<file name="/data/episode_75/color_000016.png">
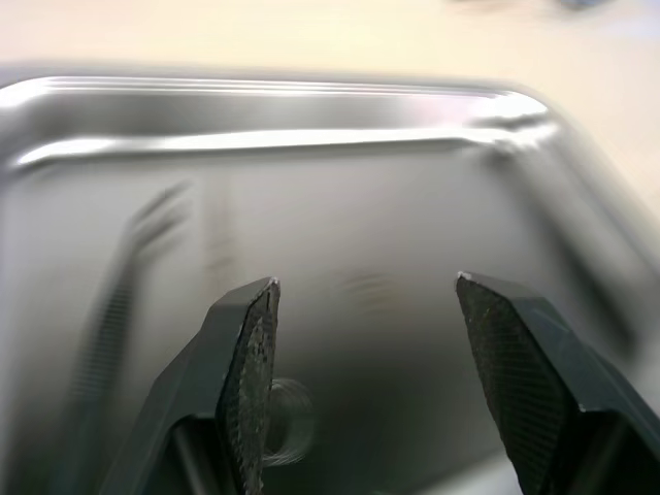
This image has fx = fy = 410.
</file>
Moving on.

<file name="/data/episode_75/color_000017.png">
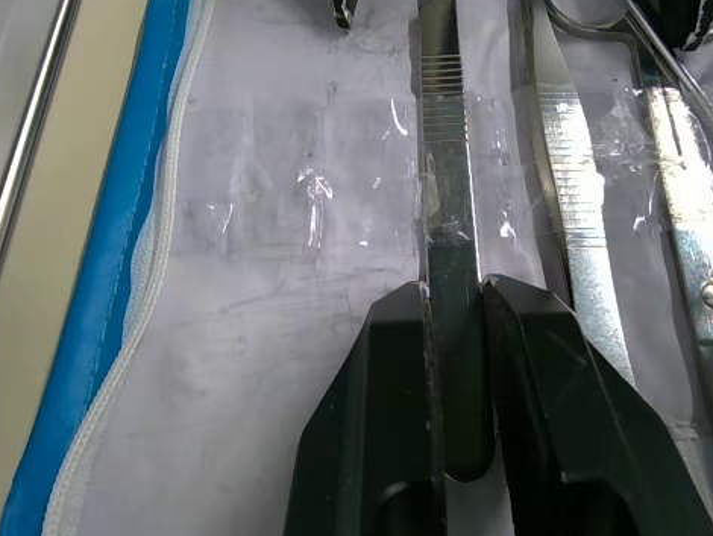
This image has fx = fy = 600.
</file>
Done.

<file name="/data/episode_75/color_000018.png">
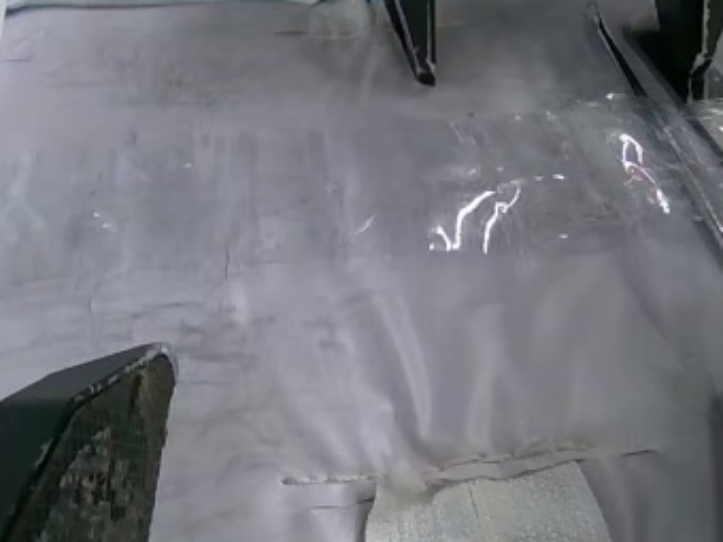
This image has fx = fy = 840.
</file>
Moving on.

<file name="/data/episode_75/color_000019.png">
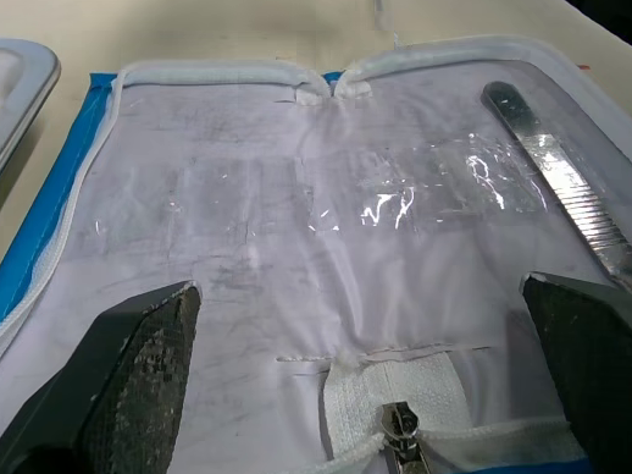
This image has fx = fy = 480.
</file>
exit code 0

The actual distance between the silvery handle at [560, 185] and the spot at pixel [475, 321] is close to 54 mm.
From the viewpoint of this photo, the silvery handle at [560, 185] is 133 mm away.
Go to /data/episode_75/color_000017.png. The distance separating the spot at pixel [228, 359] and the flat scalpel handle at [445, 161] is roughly 56 mm.
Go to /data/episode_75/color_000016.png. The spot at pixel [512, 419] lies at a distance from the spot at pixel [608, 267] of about 186 mm.
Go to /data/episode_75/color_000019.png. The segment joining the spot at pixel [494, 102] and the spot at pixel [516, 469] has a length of 122 mm.
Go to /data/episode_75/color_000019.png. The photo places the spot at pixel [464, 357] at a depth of 100 mm.
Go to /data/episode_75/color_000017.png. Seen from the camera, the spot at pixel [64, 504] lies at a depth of 99 mm.
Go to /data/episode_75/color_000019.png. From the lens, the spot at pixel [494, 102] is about 165 mm away.
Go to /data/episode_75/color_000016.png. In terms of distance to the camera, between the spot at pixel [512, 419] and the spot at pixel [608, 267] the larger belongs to the spot at pixel [608, 267].
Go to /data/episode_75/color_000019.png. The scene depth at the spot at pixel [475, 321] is 106 mm.
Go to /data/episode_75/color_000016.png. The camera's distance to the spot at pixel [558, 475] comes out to 60 mm.
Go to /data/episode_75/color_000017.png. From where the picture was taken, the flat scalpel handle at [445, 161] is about 118 mm away.
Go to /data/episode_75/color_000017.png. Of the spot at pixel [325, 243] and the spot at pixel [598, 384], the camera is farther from the spot at pixel [325, 243].
